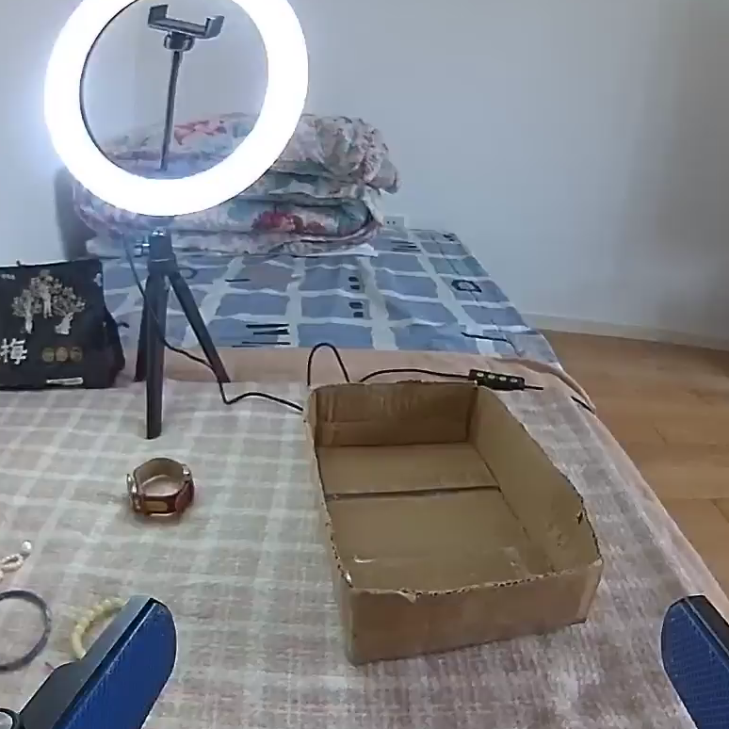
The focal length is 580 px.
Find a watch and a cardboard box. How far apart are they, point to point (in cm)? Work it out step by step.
Watch: pixel (160, 489), depth ≈ 45.7 cm
Cardboard box: pixel (459, 536), depth ≈ 44.3 cm
Offset in the image plane ≈ 25.2 cm
Depth offset = 45.7 - 44.3 = 1.4 cm
Total distance = √(offset in the image plane² + depth offset²) = √(25.2² + 1.4²) = 25.2 cm
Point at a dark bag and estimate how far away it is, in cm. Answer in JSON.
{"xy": [19, 327], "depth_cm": 54.9}
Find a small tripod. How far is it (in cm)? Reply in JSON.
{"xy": [182, 34], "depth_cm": 39.0}
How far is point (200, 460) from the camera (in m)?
0.50
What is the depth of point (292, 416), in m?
0.59
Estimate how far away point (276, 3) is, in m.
0.39
